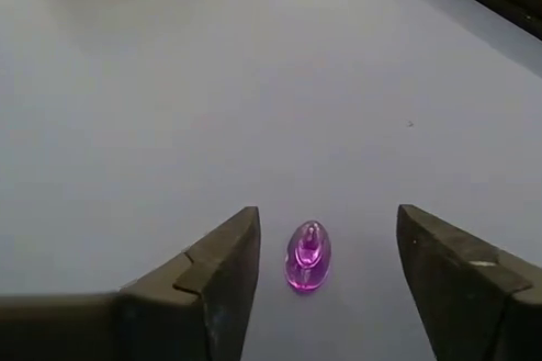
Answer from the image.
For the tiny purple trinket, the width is 1.5 centimeters.
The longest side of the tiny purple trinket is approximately 2.5 centimeters.
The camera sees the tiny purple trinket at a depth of 12.1 centimeters.
